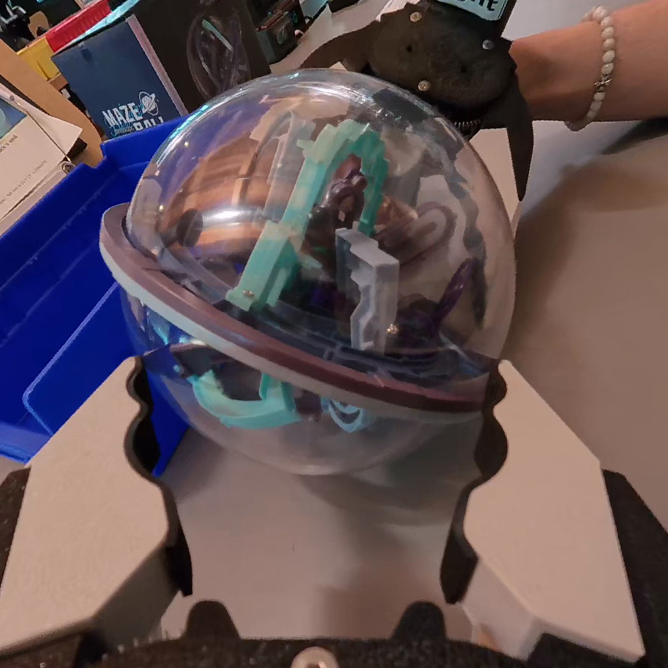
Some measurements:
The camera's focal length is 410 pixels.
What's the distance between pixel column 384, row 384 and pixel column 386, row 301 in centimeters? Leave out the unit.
2
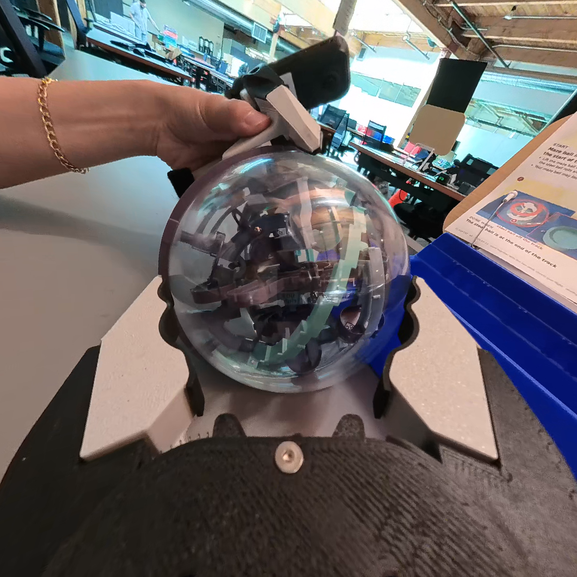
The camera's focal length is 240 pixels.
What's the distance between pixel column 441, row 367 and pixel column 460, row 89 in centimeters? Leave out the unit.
206
